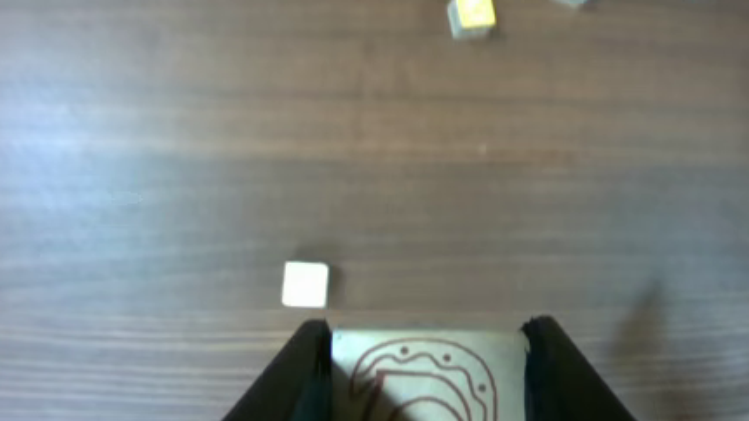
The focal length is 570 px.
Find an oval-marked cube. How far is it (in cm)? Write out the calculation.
Pixel: (471, 11)
Edge pixels: (448, 16), (493, 11)
Apparent span = sqrt((493 - 448)**2 + (16 - 11)**2) = 45 px
True span ~ 3.8 cm
Distance from the camera = focal length * true span / apparent span = 570 * 3.8 / 45 = 48.1 cm
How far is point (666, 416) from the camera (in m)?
0.482
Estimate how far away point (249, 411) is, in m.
0.064
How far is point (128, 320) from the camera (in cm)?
41.3
